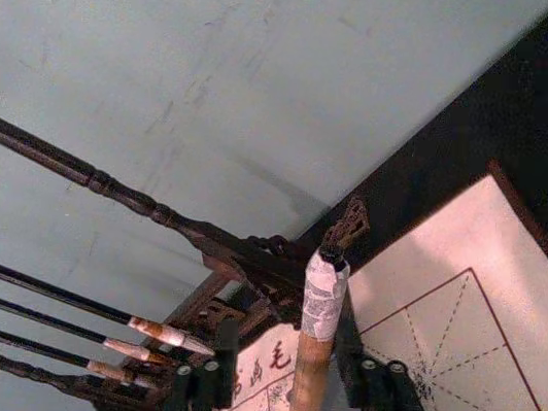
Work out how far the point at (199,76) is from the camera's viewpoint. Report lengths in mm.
approximately 320 mm
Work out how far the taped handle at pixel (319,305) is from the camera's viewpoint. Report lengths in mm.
approximately 145 mm
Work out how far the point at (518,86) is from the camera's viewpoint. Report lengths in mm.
approximately 280 mm
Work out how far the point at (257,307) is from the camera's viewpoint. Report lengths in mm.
approximately 313 mm
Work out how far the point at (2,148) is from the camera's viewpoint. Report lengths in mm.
approximately 360 mm
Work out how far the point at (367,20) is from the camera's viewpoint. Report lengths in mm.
approximately 294 mm
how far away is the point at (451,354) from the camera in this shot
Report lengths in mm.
approximately 230 mm
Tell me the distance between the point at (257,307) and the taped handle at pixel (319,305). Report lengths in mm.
approximately 176 mm
